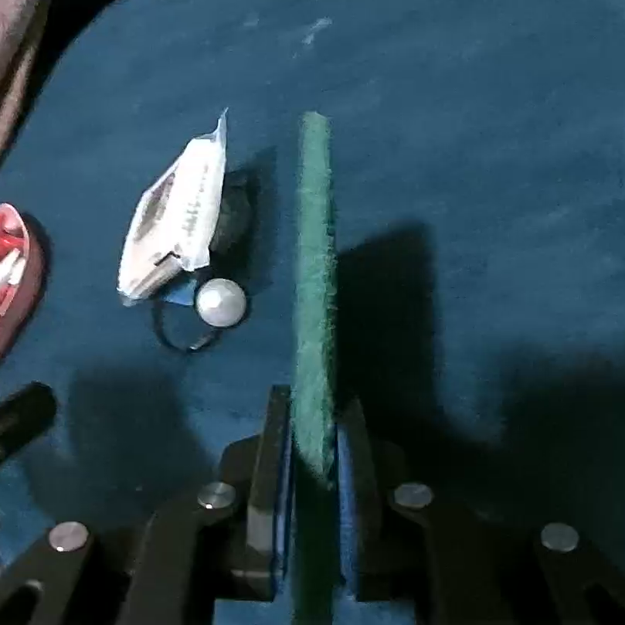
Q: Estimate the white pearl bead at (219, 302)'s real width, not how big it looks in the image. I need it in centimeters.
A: 2.5
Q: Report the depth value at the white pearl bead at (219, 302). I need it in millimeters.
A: 228
